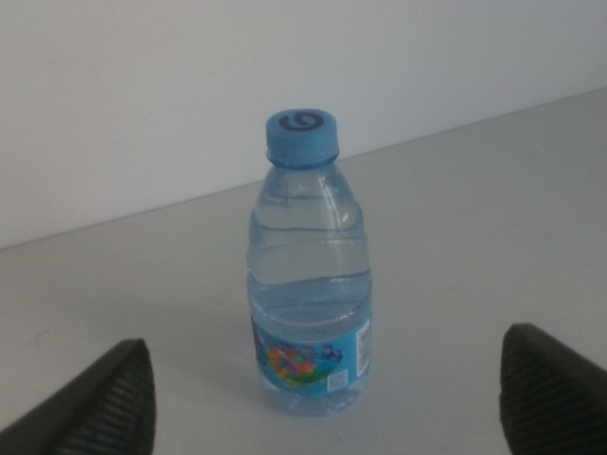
Question: Could you tell me whether the blue cap would fit into a gap 0.054 metres wide? (Y/N)
Answer: Y.

Question: The bottle or the blue cap, farther from camera?
Answer: The bottle.

